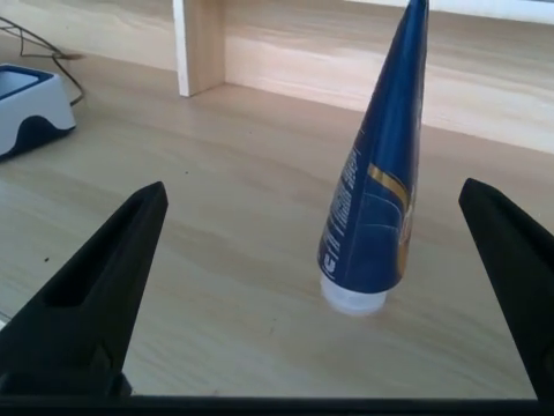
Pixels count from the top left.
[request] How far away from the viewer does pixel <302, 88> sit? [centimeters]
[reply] 59.2 cm.
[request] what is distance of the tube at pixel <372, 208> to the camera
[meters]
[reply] 0.183 m.
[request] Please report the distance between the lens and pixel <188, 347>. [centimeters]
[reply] 22.3 cm.
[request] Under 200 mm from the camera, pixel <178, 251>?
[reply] No.
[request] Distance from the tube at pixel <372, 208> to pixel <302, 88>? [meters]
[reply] 0.449 m.
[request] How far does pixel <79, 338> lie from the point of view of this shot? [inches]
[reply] 2.7 in.
